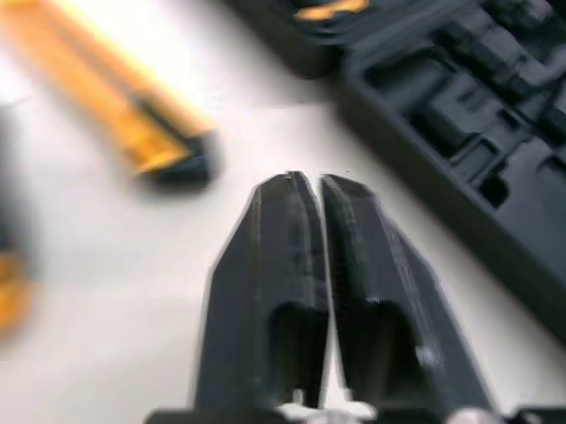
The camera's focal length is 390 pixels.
(1) Range to the surface at (216, 173)?
Solution: 0.183 m
(2) How far is the surface at (221, 263) to the surface at (324, 343)?
Solution: 0.022 m
(3) Estimate how far from the lens the surface at (324, 343) is.
Solution: 0.064 m
